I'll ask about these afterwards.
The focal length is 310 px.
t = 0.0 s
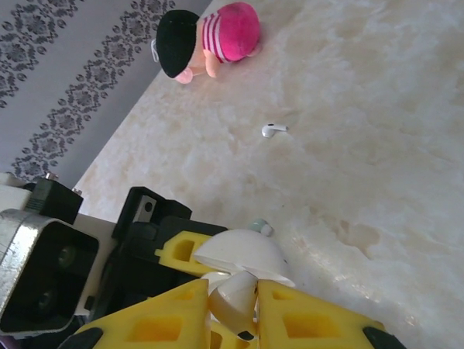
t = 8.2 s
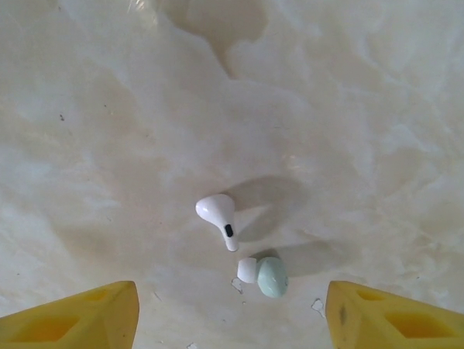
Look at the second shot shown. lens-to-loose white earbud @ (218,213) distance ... 5.3 inches
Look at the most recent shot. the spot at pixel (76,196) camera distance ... 5.2 inches
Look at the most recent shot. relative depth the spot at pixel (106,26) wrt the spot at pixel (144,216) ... -1.3 inches
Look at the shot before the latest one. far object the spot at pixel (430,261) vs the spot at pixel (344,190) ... The spot at pixel (344,190)
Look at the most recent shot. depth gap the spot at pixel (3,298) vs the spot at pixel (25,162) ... 1.1 inches
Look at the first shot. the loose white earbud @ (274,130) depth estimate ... 15.6 inches
